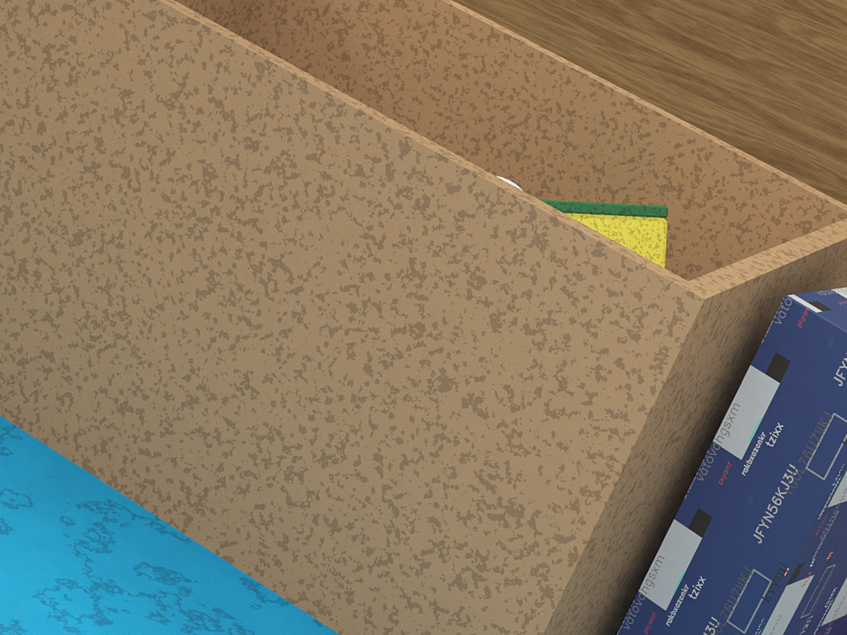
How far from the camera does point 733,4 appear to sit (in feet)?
14.442

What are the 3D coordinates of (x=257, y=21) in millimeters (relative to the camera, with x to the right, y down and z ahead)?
(-98, -175, 1284)

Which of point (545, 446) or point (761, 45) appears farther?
point (761, 45)

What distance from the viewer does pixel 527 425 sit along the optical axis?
92.8 cm

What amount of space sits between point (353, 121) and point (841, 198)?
11.914 ft

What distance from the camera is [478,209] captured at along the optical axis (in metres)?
0.923

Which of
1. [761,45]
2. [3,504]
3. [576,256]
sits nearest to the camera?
[576,256]

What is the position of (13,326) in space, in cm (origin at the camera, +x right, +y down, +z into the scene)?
(-19.6, 0.4, 103.7)

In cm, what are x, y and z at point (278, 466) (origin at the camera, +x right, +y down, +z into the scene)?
(-6.6, 6.7, 98.4)

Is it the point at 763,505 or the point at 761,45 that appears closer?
the point at 763,505

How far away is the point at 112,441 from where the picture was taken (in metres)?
1.022

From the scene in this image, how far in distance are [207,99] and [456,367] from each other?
16.7cm

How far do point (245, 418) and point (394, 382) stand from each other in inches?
3.10

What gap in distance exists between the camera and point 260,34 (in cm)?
128.4

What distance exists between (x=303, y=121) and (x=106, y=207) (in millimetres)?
112

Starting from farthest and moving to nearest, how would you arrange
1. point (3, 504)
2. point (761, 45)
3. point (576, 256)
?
point (761, 45) → point (3, 504) → point (576, 256)

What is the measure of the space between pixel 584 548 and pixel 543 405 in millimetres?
64

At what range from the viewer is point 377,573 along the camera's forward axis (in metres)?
0.970

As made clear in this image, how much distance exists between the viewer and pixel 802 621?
103.8 centimetres

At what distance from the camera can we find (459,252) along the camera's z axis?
3.052 feet

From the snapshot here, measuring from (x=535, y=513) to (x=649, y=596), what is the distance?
111 mm

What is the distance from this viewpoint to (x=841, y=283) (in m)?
1.142
